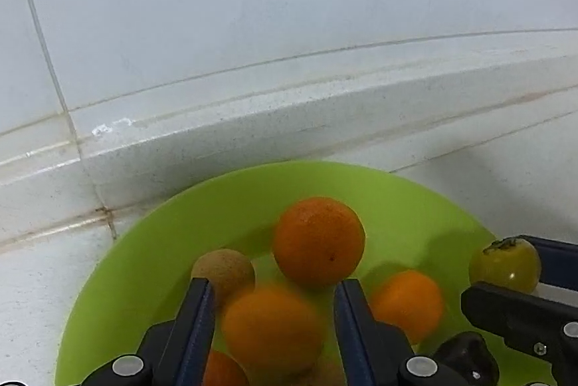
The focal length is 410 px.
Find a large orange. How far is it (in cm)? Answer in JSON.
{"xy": [318, 239], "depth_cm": 16.6}
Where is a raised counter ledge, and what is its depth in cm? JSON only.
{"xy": [279, 113], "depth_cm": 21.9}
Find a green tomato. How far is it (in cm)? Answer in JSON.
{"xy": [505, 267], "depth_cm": 13.2}
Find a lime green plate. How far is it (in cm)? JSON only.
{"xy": [119, 267], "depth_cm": 17.3}
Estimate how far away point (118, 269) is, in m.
0.172
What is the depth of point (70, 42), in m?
0.156
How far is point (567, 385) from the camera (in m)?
0.081
